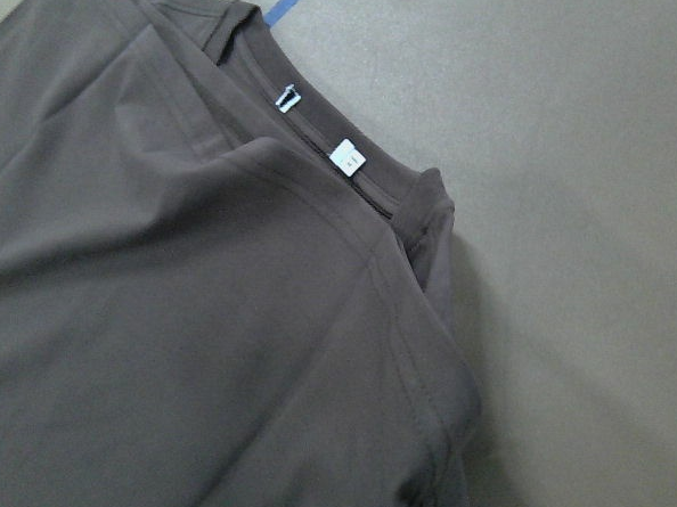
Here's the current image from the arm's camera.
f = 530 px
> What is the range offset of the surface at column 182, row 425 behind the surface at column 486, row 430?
4.8 centimetres
